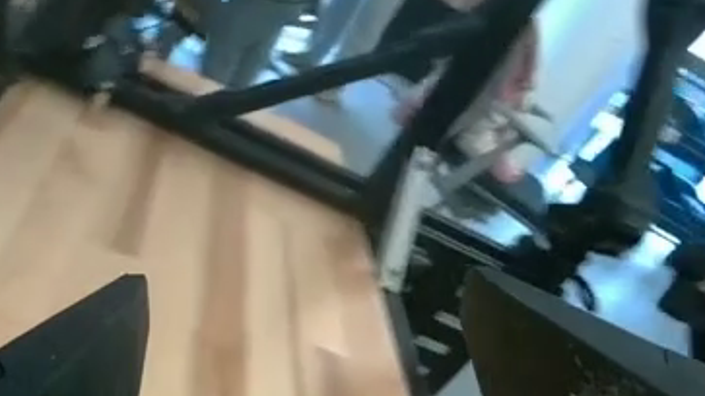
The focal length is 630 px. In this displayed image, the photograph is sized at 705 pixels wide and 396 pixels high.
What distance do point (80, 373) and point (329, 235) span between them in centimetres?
57.1

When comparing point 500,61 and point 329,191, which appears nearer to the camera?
point 500,61

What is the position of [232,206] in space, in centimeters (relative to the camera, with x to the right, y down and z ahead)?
(-11.4, 0.8, 57.9)

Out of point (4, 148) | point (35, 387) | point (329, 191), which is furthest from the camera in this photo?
point (329, 191)

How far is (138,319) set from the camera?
0.092 m

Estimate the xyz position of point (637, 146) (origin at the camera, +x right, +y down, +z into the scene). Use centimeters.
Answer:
(30.1, -5.6, 72.4)

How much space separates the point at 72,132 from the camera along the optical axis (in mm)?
520

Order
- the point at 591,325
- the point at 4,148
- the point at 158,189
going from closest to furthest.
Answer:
the point at 591,325, the point at 4,148, the point at 158,189

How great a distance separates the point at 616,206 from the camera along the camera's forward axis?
723 mm

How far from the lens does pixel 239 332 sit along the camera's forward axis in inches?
17.52

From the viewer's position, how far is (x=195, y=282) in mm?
459

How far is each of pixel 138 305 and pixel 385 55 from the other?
0.550 meters

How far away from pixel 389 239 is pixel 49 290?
353mm

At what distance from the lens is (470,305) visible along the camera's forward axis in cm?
10.8

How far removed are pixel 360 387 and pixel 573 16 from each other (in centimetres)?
381.5

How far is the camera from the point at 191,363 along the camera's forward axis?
1.289 ft

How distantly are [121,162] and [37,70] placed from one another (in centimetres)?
14.0

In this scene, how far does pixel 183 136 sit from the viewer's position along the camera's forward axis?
629mm

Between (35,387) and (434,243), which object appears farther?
(434,243)

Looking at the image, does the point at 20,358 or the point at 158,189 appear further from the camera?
the point at 158,189

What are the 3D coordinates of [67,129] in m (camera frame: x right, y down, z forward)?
(-0.250, -0.060, 0.520)

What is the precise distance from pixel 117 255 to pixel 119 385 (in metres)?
0.373

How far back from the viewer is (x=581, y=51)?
155.51 inches
